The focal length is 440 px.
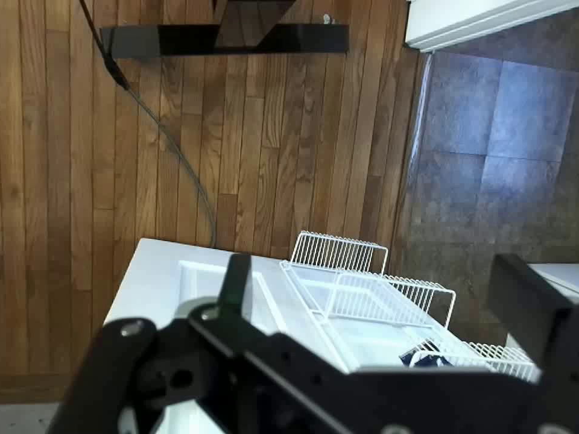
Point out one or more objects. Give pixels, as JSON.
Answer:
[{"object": "white wire lowest basket", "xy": [338, 251]}]

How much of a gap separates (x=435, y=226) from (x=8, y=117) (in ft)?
4.407

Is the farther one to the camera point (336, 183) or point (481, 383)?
point (336, 183)

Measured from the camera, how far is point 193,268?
1161mm

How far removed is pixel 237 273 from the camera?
5.59 inches

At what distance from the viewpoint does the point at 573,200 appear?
160.8 centimetres

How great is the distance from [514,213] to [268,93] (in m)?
0.973

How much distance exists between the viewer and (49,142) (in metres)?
1.229

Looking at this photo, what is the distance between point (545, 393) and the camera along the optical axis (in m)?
0.079

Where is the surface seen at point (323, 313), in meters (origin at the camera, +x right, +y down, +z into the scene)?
(0.077, 0.219, 0.998)

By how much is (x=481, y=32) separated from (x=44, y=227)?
1.294 metres

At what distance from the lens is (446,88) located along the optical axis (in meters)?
1.432

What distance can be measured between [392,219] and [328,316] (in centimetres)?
57.9

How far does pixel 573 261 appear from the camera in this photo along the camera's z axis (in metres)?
1.662

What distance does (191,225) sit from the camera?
53.18 inches

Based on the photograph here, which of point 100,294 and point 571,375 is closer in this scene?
point 571,375

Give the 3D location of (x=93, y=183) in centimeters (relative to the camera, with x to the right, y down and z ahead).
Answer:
(-56.3, -9.6, 127.3)

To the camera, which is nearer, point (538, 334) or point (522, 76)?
point (538, 334)
